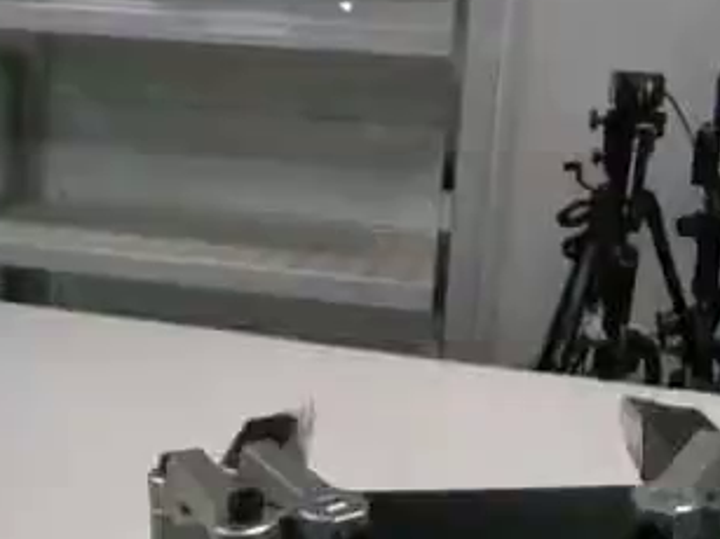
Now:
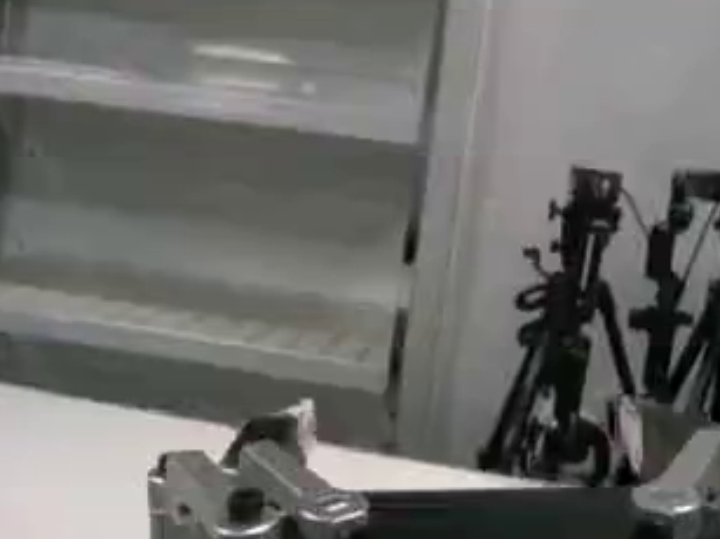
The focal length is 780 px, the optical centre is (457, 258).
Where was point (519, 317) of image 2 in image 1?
[563, 232]
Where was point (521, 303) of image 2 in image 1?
[564, 221]
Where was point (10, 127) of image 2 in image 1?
[42, 69]
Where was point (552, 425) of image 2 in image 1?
[601, 339]
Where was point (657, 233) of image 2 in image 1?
[704, 137]
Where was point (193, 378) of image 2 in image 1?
[241, 311]
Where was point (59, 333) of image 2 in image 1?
[107, 270]
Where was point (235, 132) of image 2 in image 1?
[265, 61]
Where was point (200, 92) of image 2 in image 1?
[227, 19]
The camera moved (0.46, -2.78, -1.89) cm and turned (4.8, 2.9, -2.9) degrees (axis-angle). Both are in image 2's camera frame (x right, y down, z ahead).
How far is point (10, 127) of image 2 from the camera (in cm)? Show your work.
Same point in image 1: (42, 69)
Lens distortion: small
With the camera's turn undone = (42, 69) rotated by (-4.8, -2.9, 2.9) degrees = (7, 111)
Shift in y = 111 - 127 = -16 px
Pixels from centre = 111 - 258 = -147 px
Depth = (focal length * move down - pixels from centre * move ahead) / shift = (780 * (-2.78) - (-147) * (-1.89)) / (-16) = (-2168.4 - 277.83) / (-16) = -2446.23 / (-16) = 152.9 cm
